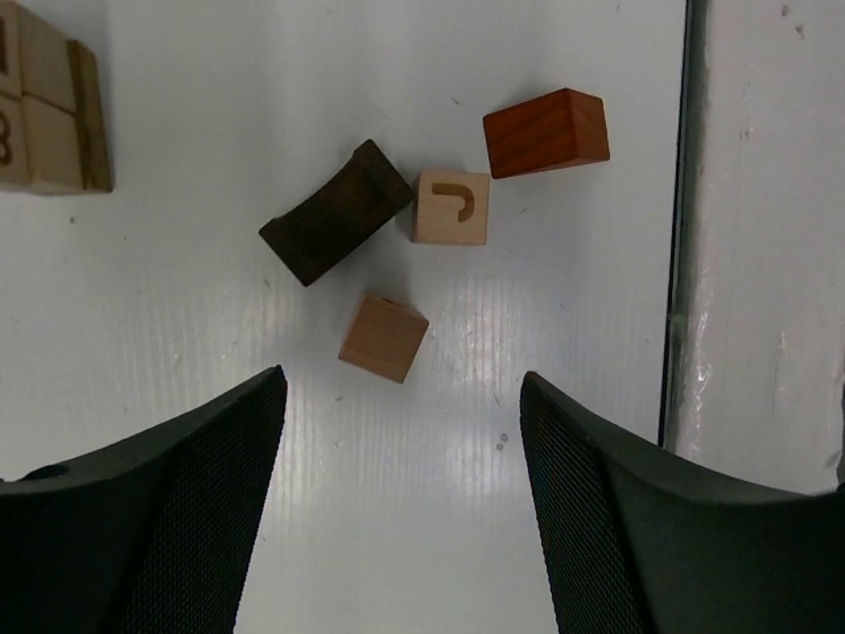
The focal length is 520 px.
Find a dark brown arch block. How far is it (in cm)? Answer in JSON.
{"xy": [367, 192], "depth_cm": 21.9}
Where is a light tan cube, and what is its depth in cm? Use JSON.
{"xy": [450, 214], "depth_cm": 21.3}
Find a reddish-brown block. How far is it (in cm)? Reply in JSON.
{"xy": [556, 131], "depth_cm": 22.0}
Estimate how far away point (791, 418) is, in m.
0.270
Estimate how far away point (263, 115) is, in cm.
22.8
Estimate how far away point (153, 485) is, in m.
0.081
